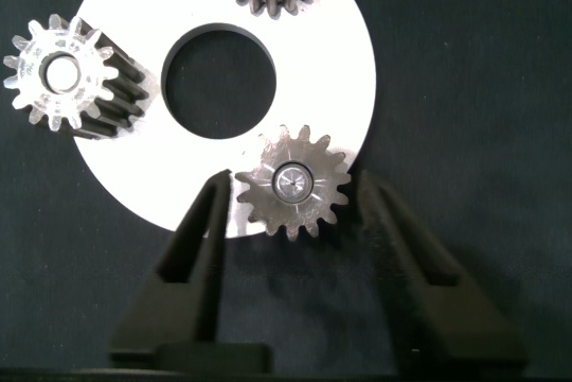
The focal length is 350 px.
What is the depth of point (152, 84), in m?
0.151
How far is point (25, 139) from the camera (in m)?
0.158
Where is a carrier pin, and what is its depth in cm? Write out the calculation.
Position in the image: (293, 183)
Opposite edges: (278, 198), (307, 168)
Size in pixels = sqrt((307 - 278)^2 + (198 - 168)^2) = 42 px
True size ≈ 1.5 cm
Distance from the camera = focal length * true size / size in pixels = 350 * 1.5 / 42 = 12.5 cm
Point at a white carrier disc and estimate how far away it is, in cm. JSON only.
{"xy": [345, 64], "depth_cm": 15.2}
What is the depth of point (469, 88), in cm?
16.0
